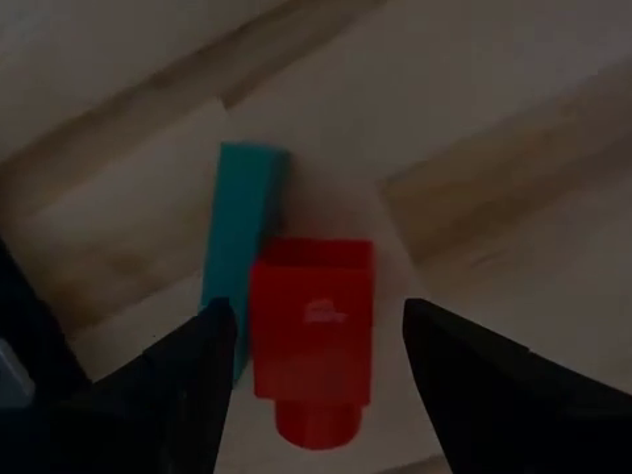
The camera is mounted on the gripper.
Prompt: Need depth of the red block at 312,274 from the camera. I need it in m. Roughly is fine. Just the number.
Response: 0.11

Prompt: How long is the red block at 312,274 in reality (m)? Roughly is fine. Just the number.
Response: 0.06

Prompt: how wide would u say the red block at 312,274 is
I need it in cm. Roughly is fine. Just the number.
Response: 3

